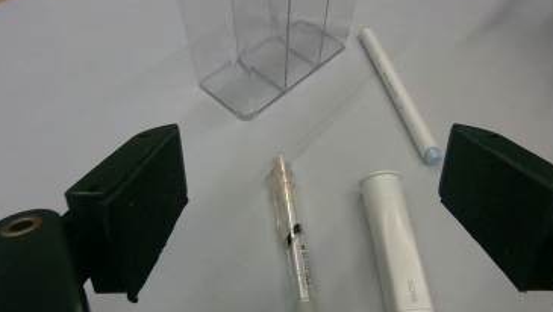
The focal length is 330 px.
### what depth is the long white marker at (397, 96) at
25.1 centimetres

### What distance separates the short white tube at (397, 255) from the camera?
17.0 centimetres

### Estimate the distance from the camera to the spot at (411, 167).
22.5 centimetres

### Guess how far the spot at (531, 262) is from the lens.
7.0 centimetres

